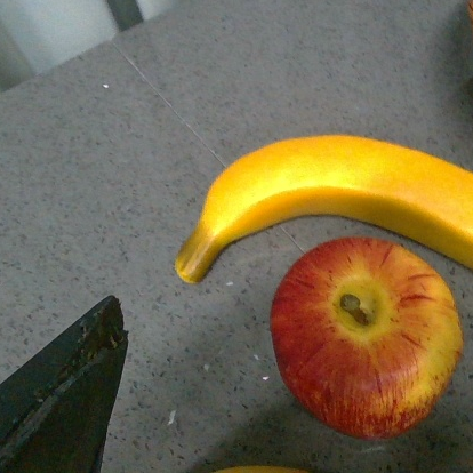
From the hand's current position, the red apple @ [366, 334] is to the right.
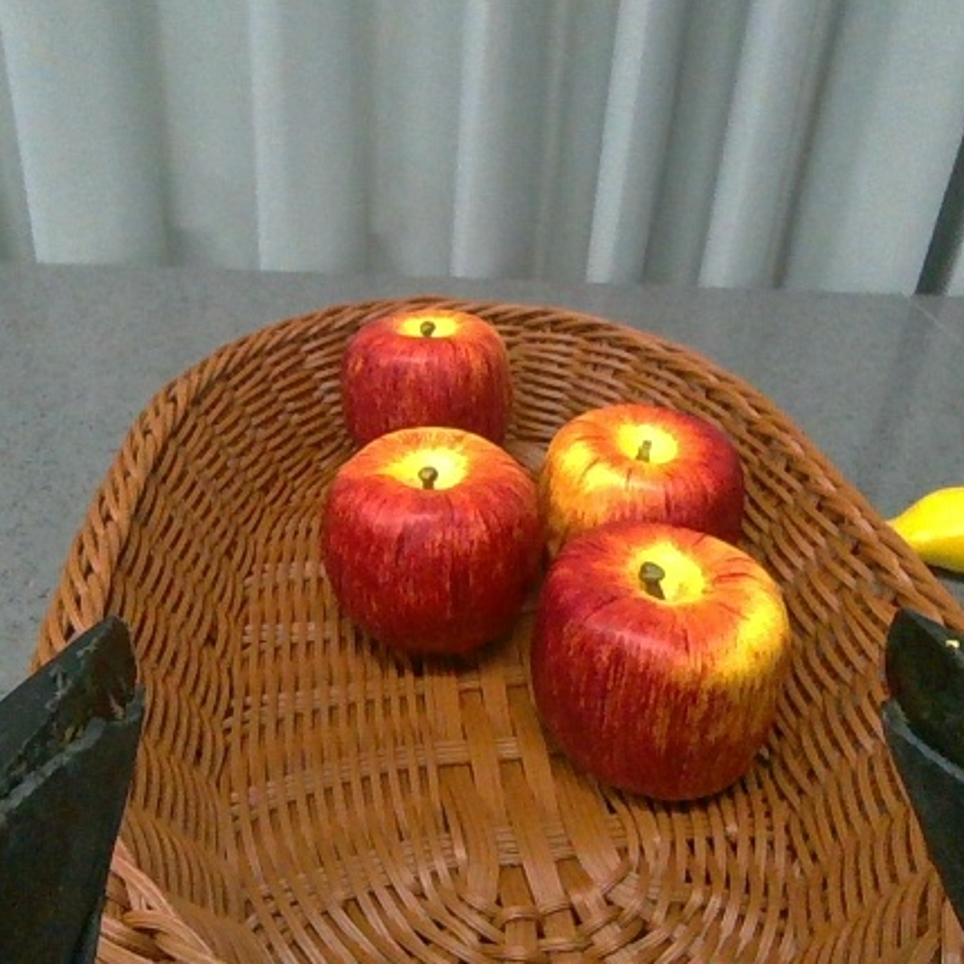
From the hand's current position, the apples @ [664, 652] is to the right.
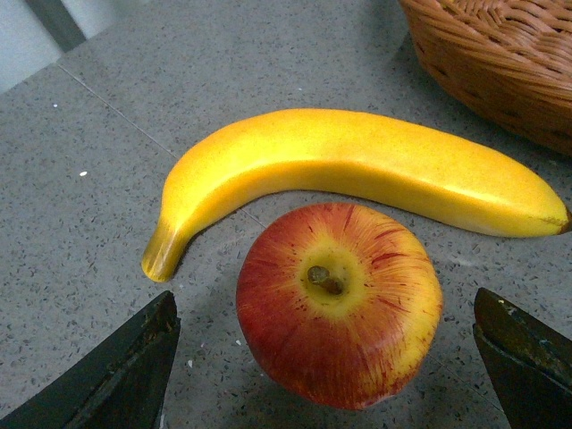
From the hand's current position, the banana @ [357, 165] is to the right.
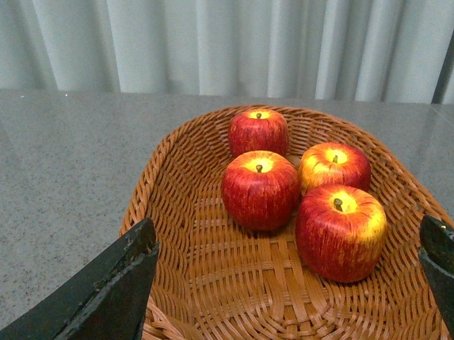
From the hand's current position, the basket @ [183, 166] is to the left.
